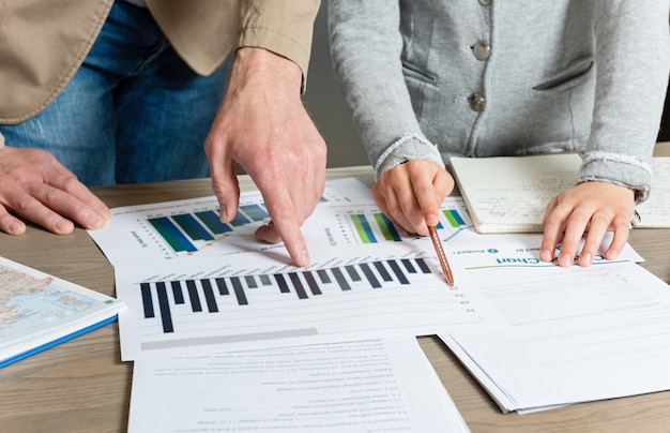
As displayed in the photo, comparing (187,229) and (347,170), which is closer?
(187,229)

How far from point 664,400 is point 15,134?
102 cm

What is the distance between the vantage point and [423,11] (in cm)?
126

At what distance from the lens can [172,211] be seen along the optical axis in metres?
1.03

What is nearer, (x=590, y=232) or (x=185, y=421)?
(x=185, y=421)

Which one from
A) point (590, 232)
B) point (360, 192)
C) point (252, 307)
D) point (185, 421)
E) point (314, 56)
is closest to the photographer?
point (185, 421)

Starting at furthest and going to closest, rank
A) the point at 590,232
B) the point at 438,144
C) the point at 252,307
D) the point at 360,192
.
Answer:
the point at 438,144 > the point at 360,192 > the point at 590,232 > the point at 252,307

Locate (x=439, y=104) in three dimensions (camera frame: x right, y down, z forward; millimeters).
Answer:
(184, -197, 1308)

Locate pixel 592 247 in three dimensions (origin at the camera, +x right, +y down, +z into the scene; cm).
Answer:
(30, 4, 88)

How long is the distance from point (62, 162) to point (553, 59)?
33.8 inches

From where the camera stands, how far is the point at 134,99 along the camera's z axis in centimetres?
136

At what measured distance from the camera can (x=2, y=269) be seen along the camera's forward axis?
2.72 ft

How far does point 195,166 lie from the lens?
1497 mm

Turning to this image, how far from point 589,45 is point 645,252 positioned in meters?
0.49

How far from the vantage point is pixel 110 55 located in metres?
1.25

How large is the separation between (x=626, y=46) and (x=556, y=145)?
0.27m

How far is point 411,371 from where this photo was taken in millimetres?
661

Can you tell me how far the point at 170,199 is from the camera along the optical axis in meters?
1.08

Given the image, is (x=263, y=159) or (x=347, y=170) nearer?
(x=263, y=159)

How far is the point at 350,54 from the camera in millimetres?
1174

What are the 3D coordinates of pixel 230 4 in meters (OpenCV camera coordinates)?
(-0.18, -0.36, 1.27)

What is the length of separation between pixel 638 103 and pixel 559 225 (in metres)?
0.25

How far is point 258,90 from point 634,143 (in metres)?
0.51
